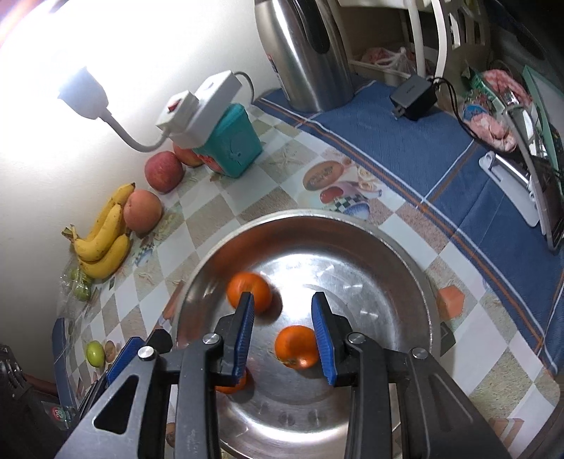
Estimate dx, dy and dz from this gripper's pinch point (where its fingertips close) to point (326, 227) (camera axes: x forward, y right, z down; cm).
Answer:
(5.9, 3.9, -5.0)

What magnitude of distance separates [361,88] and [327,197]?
0.273 meters

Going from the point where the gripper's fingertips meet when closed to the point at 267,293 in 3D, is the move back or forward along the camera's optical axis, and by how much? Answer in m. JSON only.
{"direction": "forward", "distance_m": 0.061}

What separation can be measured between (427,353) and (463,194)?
206 mm

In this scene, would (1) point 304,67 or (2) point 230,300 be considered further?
(1) point 304,67

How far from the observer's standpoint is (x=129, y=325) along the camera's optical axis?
259 mm

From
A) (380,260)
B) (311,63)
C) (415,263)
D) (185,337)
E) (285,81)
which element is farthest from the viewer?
(285,81)

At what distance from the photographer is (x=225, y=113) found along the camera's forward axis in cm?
23.3

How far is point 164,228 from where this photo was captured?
1.026ft

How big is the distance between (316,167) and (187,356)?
0.245 meters

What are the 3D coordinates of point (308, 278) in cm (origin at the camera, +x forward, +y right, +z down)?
(20.0, 2.6, 3.3)

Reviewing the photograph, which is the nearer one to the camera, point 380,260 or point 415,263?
point 415,263

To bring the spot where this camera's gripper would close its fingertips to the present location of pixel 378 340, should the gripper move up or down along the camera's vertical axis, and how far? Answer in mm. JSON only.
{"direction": "down", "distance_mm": 44}

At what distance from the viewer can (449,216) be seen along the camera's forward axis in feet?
0.558

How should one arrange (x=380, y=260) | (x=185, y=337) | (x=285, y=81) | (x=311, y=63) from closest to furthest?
(x=380, y=260), (x=185, y=337), (x=311, y=63), (x=285, y=81)

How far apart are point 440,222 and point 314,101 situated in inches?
10.45

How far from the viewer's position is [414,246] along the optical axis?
173 mm

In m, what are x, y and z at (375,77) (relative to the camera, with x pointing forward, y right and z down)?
(0.340, 0.210, -0.366)

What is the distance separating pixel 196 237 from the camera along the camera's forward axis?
0.275 m

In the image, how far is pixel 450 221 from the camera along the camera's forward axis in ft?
0.550

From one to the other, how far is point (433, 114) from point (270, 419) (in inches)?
17.56

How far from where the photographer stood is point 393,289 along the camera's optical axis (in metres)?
0.157

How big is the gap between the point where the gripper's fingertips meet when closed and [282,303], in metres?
0.073

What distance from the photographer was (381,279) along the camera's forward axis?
0.554ft

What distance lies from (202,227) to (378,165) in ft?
0.783

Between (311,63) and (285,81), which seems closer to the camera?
(311,63)

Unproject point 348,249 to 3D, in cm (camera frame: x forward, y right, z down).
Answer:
(18.6, 6.0, 0.5)
